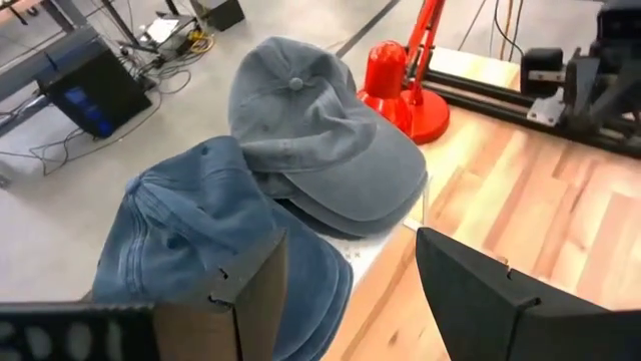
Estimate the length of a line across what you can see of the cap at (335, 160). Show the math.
Real size ~ 24.6 cm
Opposite edges: (245, 56), (385, 217)
Size in pixels = sqrt((385 - 245)**2 + (217 - 56)**2) = 213 px
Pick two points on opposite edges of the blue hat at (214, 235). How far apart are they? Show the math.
Real size ~ 23.9 cm
Opposite edges: (121, 205), (352, 280)
Size in pixels = sqrt((352 - 121)**2 + (280 - 205)**2) = 243 px
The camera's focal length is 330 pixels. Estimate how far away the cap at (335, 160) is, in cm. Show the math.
Distance from the camera = focal length * real size / size in pixels = 330 * 24.6 / 213 = 38.1 cm
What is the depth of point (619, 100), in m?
0.343
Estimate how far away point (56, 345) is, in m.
0.036
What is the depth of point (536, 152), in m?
0.685
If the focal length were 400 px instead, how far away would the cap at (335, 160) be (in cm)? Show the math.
Distance from the camera = focal length * real size / size in pixels = 400 * 24.6 / 213 = 46.2 cm
